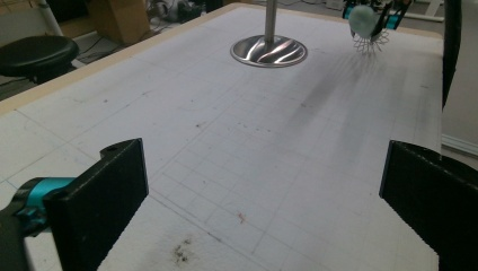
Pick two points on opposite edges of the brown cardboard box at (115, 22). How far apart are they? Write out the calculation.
Actual span ~ 47.6 cm
Opposite edges: (94, 22), (148, 22)
Span in pixels = 148 - 94 = 54 px
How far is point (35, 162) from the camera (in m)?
0.27
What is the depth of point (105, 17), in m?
1.99
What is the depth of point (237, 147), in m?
0.28
